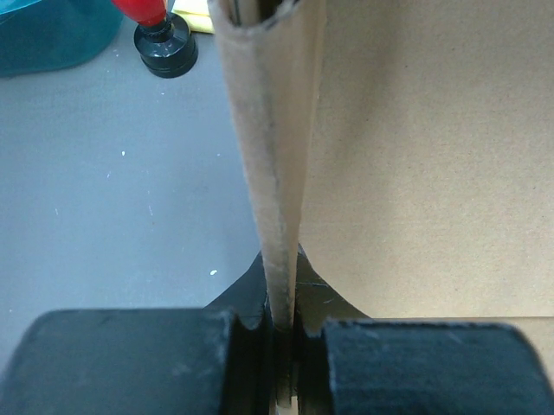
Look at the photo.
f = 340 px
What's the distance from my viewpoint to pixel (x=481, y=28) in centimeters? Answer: 24.2
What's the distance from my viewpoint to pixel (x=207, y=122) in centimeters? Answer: 23.6
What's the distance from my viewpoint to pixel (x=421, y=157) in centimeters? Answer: 21.8
